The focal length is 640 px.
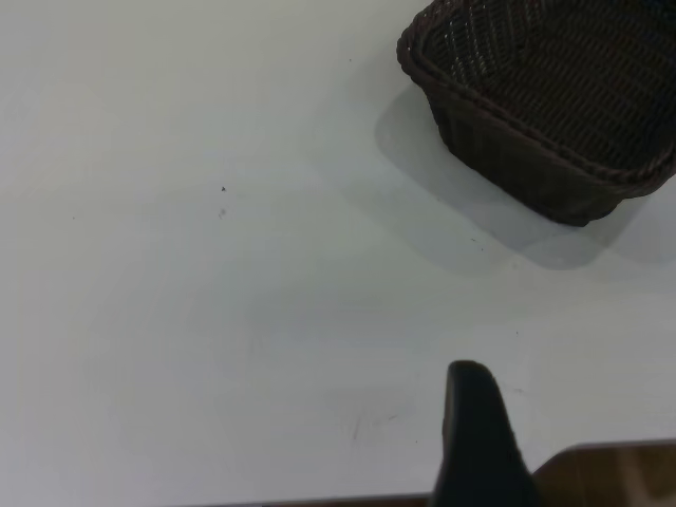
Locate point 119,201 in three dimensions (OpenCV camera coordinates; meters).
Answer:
(-0.173, -0.046, 0.500)

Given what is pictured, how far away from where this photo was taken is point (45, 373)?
43.9 centimetres

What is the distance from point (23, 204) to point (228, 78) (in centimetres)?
19.3

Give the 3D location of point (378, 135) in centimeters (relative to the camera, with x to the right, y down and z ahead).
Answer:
(2.7, -10.2, 52.5)

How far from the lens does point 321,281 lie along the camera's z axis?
0.466m

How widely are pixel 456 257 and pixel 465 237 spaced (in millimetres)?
18

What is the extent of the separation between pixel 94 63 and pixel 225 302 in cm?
26.1

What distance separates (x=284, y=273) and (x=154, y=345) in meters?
0.103

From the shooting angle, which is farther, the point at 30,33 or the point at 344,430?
the point at 30,33

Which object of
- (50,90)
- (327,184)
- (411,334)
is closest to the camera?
(411,334)

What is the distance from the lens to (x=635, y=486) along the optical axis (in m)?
0.399

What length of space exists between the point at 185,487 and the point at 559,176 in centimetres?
29.9

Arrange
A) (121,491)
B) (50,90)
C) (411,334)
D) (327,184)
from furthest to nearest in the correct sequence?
(50,90) → (327,184) → (411,334) → (121,491)

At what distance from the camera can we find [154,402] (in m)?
0.429

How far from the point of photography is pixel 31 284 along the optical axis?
1.538 feet

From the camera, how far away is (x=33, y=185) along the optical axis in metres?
0.507

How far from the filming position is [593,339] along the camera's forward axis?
0.442 meters

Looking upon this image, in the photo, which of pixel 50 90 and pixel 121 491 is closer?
pixel 121 491

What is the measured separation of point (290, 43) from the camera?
0.572 m

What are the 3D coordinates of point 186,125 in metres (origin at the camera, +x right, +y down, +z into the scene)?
(-0.130, -0.112, 0.532)

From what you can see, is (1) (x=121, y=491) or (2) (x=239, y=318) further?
(2) (x=239, y=318)

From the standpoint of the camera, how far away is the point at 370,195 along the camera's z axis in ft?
1.635

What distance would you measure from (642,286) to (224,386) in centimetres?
29.8
